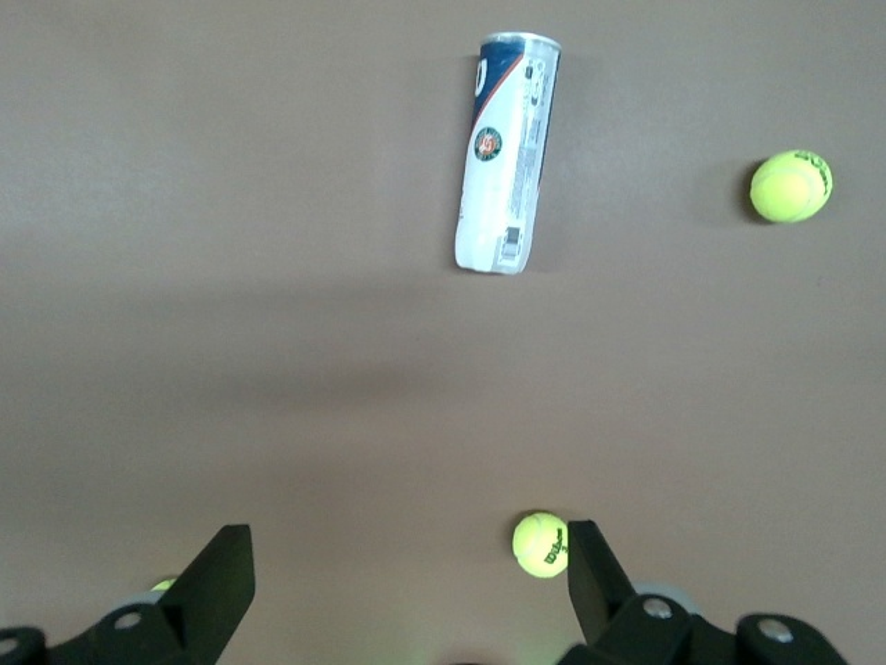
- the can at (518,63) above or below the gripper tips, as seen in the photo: above
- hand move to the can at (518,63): right: 7.7 cm, then up: 26.0 cm, then forward: 33.2 cm
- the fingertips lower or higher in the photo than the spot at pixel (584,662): higher
